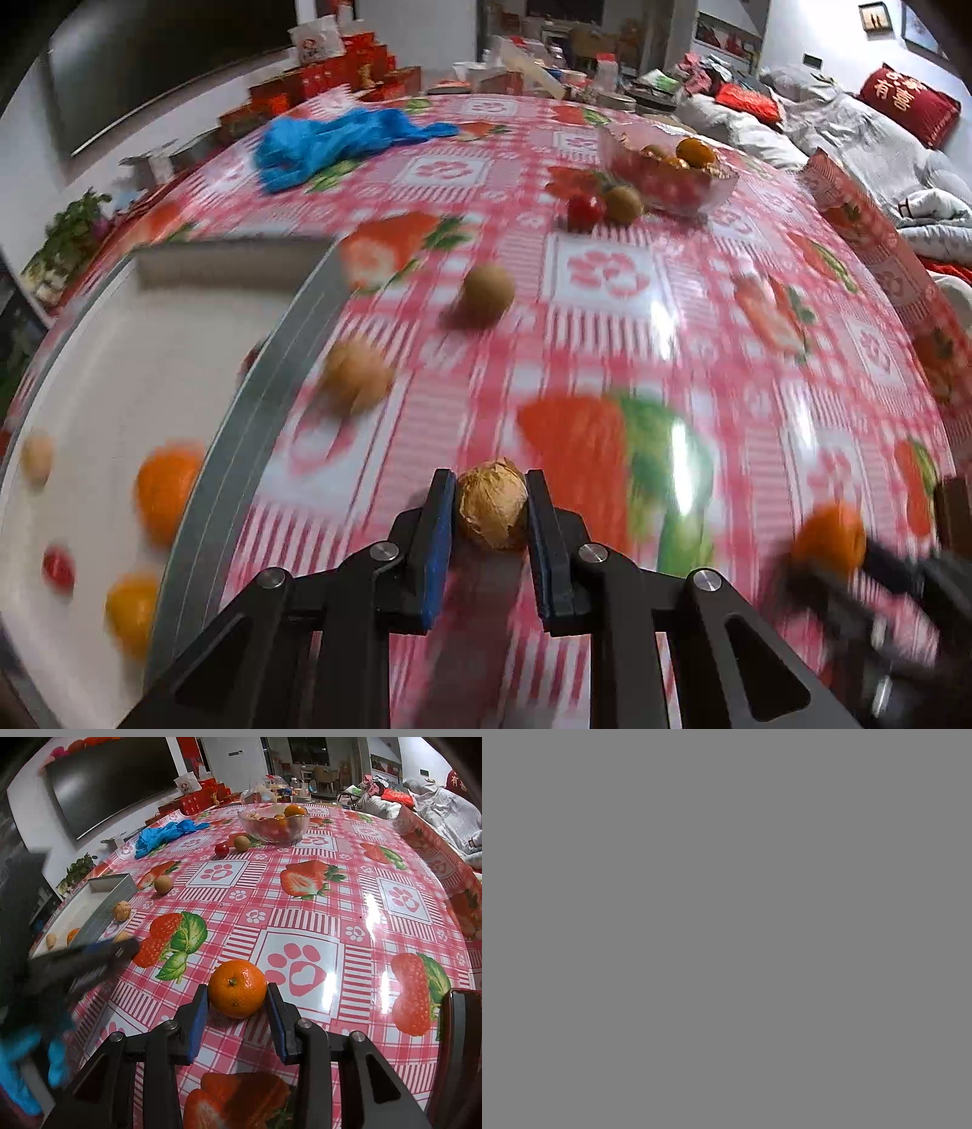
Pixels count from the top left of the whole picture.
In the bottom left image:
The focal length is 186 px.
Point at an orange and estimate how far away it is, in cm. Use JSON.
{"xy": [237, 978], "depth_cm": 10.6}
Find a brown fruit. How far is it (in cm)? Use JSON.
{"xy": [242, 842], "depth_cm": 25.9}
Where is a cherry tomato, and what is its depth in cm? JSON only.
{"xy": [222, 848], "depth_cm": 26.3}
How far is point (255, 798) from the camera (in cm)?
60.5
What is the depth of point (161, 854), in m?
0.361
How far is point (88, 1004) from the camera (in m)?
0.154
